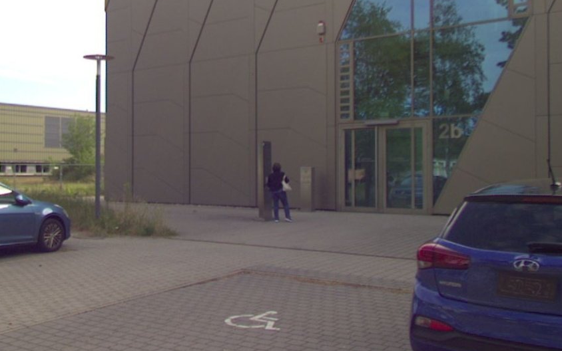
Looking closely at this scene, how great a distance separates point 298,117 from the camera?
68.3ft

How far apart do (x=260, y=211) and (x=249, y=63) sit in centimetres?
619

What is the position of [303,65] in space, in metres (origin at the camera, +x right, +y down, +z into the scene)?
(0.62, -3.28, 20.78)

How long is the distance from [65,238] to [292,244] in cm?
434

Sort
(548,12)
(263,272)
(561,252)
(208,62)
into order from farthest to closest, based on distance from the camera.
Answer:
(208,62), (548,12), (263,272), (561,252)

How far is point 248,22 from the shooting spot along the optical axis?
21.7 metres

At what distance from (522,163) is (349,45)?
18.3 feet

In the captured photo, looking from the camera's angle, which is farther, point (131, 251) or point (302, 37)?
point (302, 37)

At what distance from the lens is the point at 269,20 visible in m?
21.4

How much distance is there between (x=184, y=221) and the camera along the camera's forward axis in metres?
18.2

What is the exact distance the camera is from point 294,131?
68.6 ft

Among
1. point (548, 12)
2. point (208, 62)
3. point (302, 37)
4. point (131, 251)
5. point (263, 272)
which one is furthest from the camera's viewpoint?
point (208, 62)

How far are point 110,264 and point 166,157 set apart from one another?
529 inches

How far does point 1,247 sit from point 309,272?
204 inches

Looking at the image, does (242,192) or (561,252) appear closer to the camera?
(561,252)

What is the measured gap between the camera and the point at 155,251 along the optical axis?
39.5 ft

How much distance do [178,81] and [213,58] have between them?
1.68 m

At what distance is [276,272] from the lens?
9.94 m

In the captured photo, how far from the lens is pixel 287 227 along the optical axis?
16462 mm

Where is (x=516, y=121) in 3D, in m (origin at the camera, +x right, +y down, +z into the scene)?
(5.64, -1.32, 17.82)

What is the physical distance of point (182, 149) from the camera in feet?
75.9

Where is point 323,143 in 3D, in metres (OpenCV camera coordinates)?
(1.21, -0.94, 20.50)

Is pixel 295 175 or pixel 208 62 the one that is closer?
pixel 295 175
